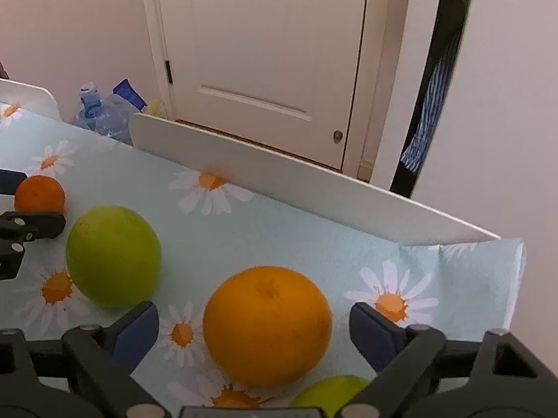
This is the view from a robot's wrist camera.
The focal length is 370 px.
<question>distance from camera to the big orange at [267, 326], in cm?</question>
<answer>14.5 centimeters.</answer>
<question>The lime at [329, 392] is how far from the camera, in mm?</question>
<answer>127 millimeters.</answer>
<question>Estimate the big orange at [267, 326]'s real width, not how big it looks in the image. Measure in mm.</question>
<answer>57 millimeters.</answer>
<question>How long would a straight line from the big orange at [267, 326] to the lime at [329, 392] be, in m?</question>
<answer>0.037 meters.</answer>
